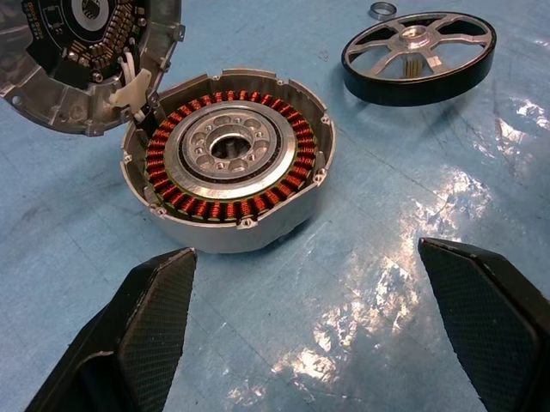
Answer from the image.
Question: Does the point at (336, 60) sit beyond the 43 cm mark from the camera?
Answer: no

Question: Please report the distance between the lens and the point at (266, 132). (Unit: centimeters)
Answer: 16 cm

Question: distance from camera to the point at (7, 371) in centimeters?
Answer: 14 cm

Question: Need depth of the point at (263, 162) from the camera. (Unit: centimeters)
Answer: 15 cm

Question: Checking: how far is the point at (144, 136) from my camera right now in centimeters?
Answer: 16 cm

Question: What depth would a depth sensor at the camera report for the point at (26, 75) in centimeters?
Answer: 11 cm

